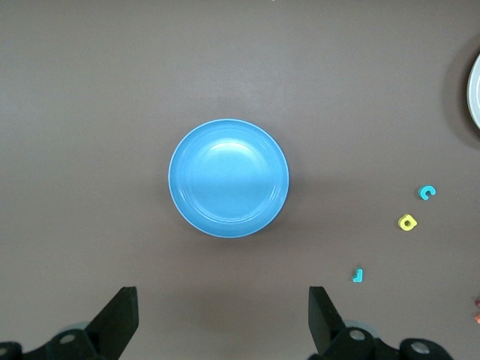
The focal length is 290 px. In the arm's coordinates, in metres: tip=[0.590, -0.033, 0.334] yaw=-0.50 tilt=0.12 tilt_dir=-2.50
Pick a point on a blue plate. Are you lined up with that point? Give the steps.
Blue plate: pixel (229, 169)
Where the gripper would land: (246, 180)
Gap right in the picture ≈ -0.029 m
Gap up in the picture ≈ 0.020 m
Picture right, in the arm's axes = (cos(yaw), sin(yaw)) = (cos(-0.50), sin(-0.50)) = (0.878, -0.479)
Picture up, in the arm's axes = (-sin(yaw), cos(yaw)) = (0.479, 0.878)
Move = gap right * picture right + gap up * picture up = -0.029 * (0.878, -0.479) + 0.020 * (0.479, 0.878) = (-0.016, 0.031) m
Target = tip + move = (0.590, -0.033) + (-0.016, 0.031) = (0.574, -0.002) m
Distance to move = sqrt((-0.016)^2 + 0.031^2) = 0.035 m
Lined up (within 0.02 m)? 0.035 >= 0.02, so no
